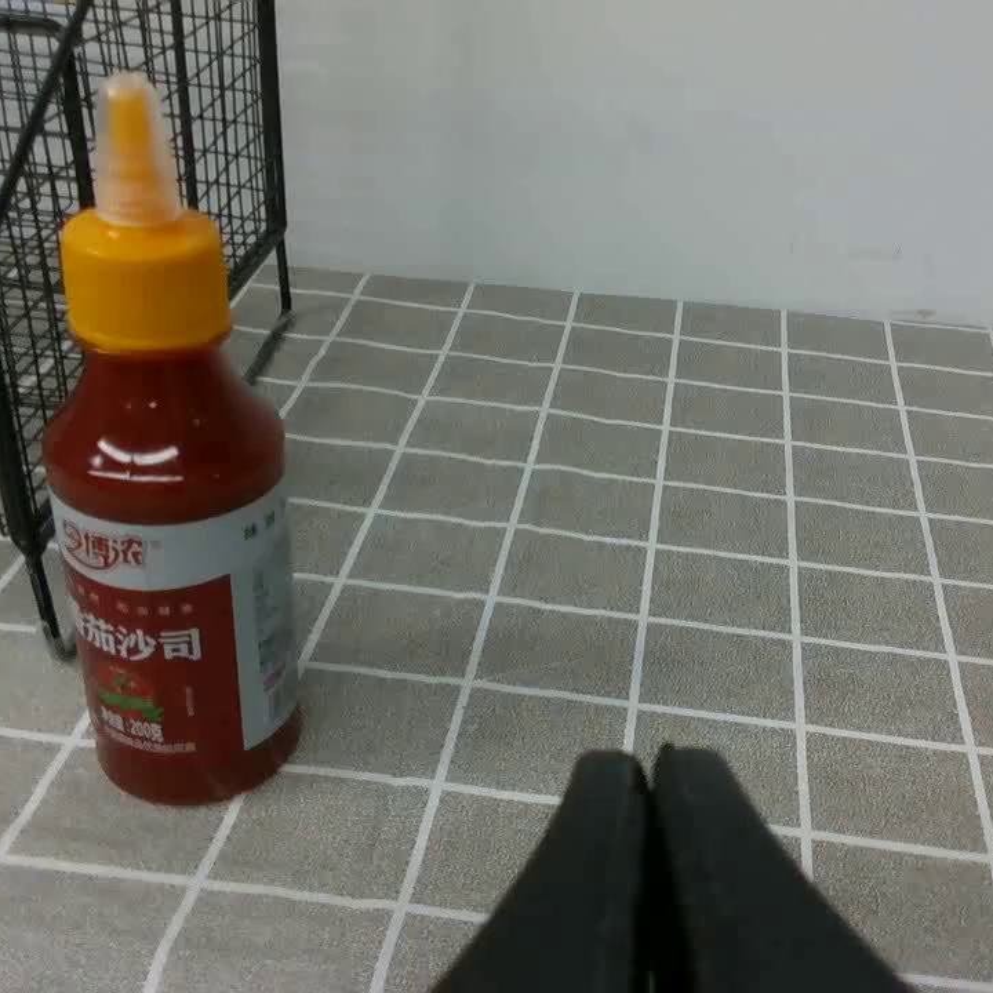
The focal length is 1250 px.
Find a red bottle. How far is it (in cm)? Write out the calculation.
Position in the image: (163, 436)
Edge pixels: (44, 460), (277, 419)
Apparent size = √((277 − 44)² + (460 − 419)²) = 237 px
Real size ≈ 4.9 cm
Distance = focal length × real size ÷ apparent size = 1250 × 4.9 ÷ 237 = 25.8 cm
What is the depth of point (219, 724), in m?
0.299
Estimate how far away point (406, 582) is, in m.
0.393
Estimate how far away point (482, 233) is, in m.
0.573
